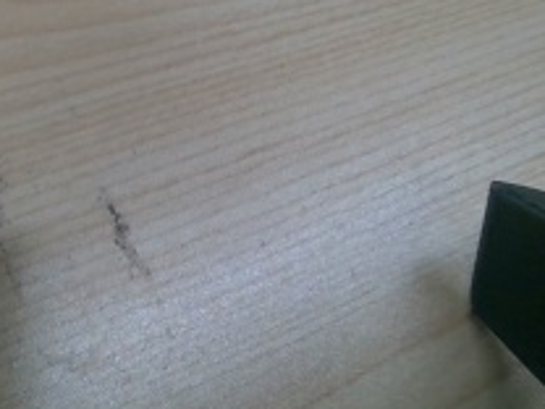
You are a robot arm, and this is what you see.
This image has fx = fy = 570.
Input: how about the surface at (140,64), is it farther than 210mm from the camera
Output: No.
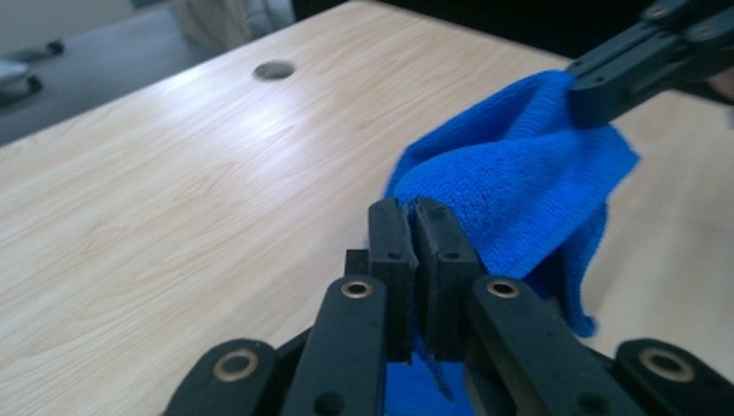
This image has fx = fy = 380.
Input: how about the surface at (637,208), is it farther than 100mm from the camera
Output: Yes.
